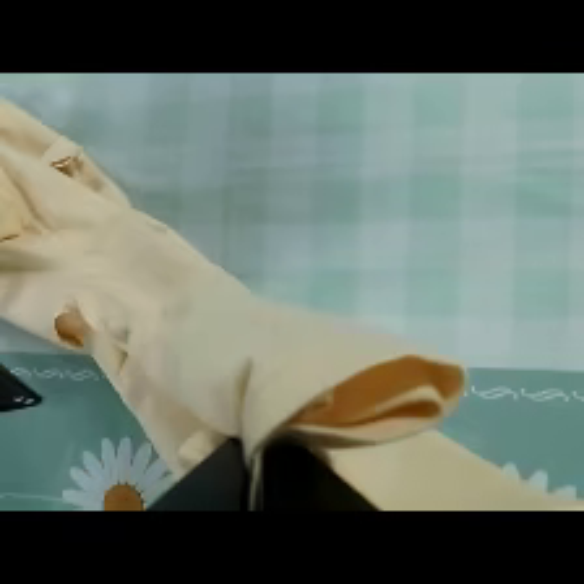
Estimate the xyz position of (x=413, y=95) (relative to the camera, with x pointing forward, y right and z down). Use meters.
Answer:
(0.489, 0.130, -0.187)

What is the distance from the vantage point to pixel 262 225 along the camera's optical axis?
0.52 m

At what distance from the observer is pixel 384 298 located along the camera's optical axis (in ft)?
1.59

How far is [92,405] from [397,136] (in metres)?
0.35

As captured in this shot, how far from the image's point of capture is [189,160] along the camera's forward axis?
0.54 m

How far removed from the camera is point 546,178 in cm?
46.1

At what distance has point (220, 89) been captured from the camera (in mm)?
531

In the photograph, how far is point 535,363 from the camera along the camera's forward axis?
454mm

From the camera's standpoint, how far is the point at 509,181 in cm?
46.7

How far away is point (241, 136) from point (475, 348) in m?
0.27

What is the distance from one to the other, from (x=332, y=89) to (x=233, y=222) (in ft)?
0.46

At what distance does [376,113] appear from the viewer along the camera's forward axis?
0.50 metres

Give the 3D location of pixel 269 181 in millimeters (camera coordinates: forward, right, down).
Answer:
(516, 14, -124)

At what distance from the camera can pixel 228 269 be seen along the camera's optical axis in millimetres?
520

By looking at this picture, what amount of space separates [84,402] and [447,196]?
357mm

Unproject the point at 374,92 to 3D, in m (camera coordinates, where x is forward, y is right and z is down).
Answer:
(0.497, 0.100, -0.193)

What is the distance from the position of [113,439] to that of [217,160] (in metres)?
0.26

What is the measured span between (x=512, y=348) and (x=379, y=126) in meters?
0.21
